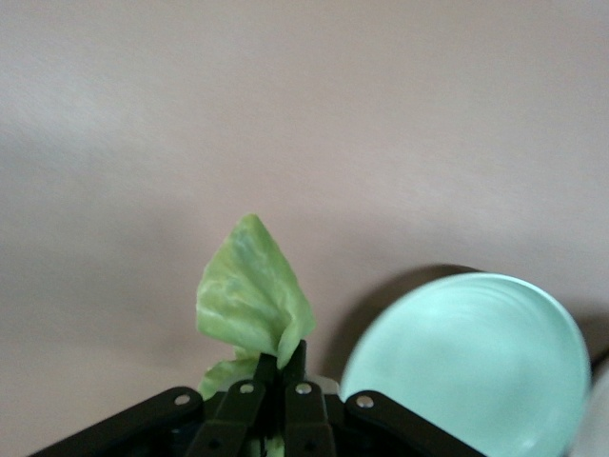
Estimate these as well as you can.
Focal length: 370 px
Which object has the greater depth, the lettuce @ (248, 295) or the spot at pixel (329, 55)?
The spot at pixel (329, 55)

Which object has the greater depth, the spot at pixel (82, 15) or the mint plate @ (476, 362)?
The mint plate @ (476, 362)

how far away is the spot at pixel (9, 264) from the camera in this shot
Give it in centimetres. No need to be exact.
24 cm

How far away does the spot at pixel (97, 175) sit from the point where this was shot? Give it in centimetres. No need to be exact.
24 cm

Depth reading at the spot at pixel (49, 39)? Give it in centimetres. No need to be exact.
23 cm

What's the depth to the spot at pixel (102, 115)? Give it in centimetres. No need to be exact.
24 cm

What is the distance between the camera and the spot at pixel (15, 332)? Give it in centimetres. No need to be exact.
25 cm

